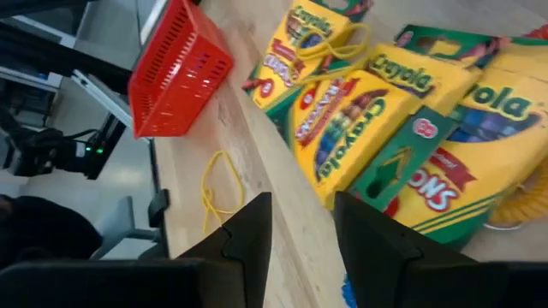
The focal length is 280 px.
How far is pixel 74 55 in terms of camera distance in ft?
1.35

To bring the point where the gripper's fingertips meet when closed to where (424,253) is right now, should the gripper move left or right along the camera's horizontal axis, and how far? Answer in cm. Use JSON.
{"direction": "right", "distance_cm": 2.2}

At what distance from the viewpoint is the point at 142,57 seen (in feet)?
1.19

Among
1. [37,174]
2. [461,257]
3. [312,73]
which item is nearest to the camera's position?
[461,257]

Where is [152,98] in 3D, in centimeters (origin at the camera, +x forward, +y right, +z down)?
(38.3, -17.0, -7.8)

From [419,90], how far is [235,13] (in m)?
0.27

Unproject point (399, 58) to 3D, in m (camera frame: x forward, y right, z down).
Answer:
(0.157, 0.071, -0.055)

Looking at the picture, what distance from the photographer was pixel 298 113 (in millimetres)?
204

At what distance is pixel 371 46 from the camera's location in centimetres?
18.8

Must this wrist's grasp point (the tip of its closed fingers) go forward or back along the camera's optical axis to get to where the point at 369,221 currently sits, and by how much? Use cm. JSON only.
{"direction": "back", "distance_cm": 3.2}

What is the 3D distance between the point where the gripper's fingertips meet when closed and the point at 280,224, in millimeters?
115

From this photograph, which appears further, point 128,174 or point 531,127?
point 128,174

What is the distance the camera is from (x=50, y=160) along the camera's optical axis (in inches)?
21.48

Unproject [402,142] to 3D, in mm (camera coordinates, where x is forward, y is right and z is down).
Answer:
(133, 61, -6)

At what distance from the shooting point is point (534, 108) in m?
0.11

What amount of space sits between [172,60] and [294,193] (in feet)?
0.89

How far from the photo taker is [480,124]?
4.63 inches

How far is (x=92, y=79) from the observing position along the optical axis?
0.42 meters

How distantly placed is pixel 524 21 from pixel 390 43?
0.07m

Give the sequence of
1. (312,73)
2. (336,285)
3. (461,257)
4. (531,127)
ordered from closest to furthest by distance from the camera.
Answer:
1. (461,257)
2. (531,127)
3. (336,285)
4. (312,73)

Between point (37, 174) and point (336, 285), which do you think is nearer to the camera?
point (336, 285)

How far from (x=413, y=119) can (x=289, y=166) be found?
110 mm

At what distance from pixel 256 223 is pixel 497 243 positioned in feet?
0.39

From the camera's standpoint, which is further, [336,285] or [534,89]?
[336,285]

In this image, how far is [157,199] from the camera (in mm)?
368

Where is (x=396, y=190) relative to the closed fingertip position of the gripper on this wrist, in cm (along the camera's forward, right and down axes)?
(2.4, 4.8, -0.1)

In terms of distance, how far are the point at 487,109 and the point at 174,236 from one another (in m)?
0.32
